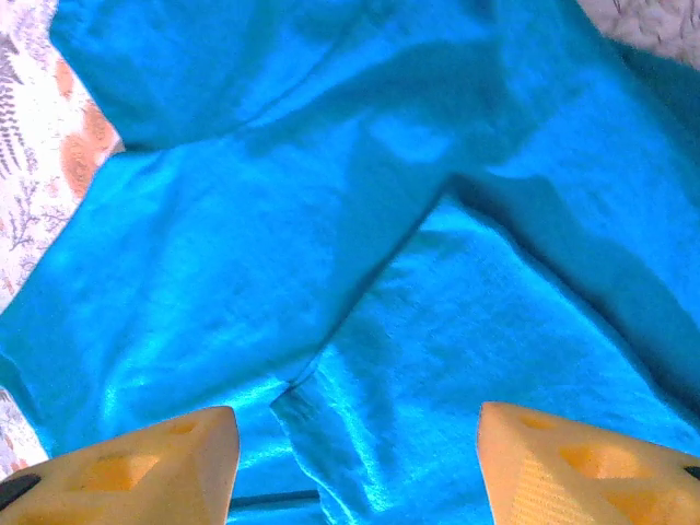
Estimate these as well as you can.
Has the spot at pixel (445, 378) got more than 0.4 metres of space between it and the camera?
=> no
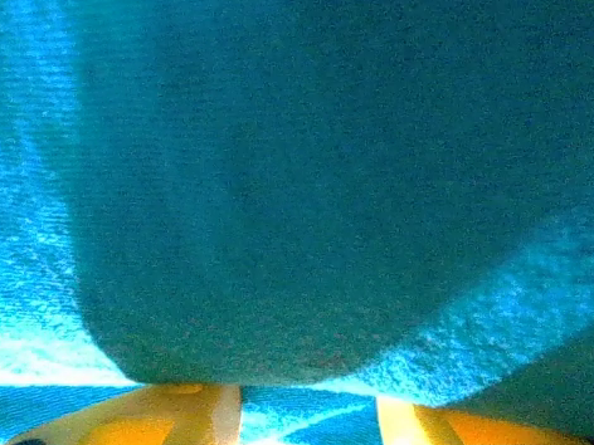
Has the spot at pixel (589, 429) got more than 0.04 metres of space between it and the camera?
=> yes
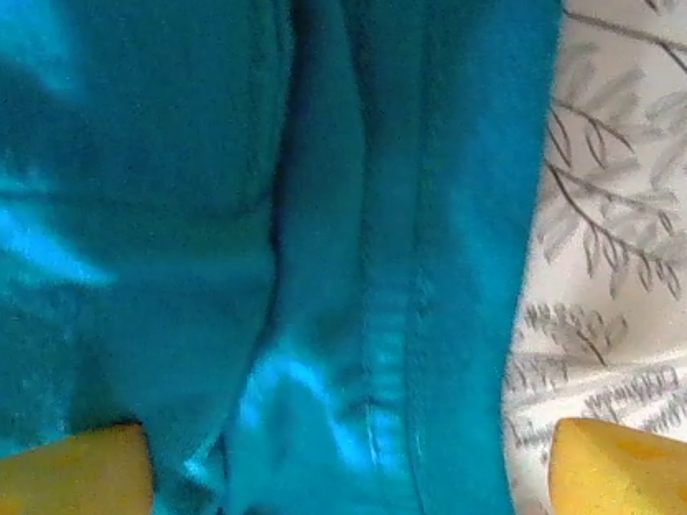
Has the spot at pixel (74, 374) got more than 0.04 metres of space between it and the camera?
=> yes
